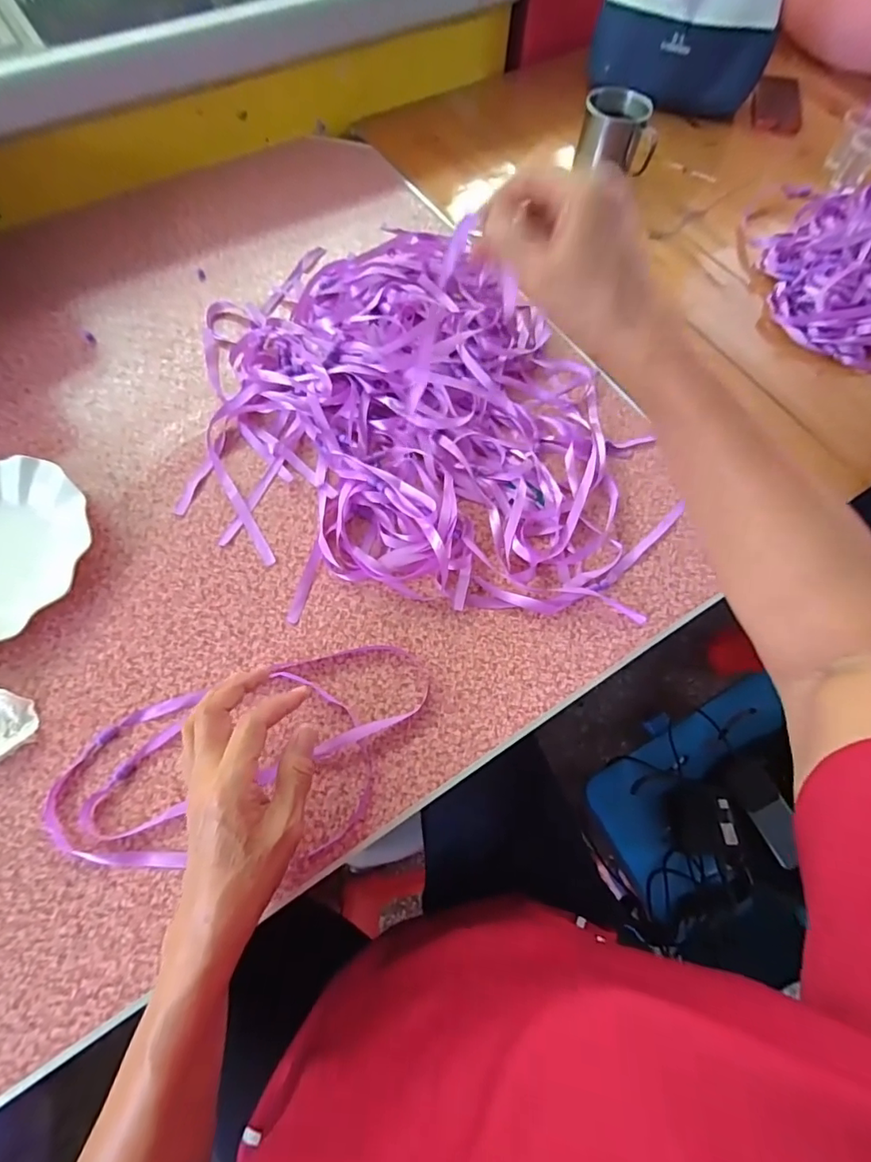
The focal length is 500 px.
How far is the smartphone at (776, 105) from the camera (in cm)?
80.9
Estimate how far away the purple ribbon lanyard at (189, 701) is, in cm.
39.1
